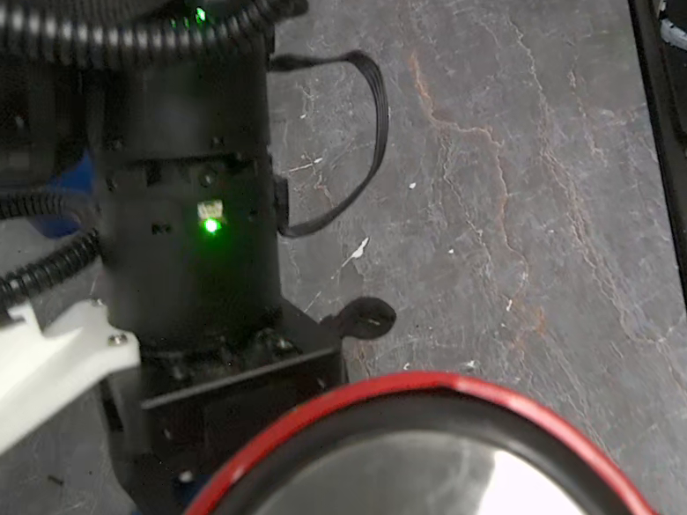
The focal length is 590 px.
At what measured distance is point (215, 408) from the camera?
175 mm

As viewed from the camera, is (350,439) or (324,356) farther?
(324,356)

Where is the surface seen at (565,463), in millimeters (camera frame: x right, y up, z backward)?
(27, -23, -69)

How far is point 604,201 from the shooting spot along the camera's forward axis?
344 mm

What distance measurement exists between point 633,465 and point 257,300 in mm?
197

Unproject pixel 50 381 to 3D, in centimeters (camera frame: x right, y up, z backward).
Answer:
(-8.2, -3.2, -18.5)

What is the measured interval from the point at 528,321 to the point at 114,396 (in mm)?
218

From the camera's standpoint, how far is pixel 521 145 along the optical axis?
0.383 metres

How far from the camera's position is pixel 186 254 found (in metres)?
0.186

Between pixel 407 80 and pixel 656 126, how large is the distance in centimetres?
18.5

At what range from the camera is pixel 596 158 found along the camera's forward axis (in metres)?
0.361

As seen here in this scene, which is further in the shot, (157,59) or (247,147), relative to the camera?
(247,147)

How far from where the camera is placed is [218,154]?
0.599 feet

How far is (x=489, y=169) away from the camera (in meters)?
0.383

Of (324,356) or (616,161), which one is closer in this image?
(324,356)

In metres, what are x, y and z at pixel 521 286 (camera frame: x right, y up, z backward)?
(0.104, -0.015, -0.334)

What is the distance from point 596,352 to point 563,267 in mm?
51

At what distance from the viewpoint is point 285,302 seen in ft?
0.736

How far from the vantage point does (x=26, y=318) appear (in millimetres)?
196

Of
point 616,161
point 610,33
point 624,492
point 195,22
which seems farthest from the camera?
point 610,33

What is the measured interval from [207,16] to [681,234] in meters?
0.297

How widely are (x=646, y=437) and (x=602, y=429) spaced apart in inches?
0.82

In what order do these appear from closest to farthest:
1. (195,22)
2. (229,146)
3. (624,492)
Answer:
(624,492) < (195,22) < (229,146)
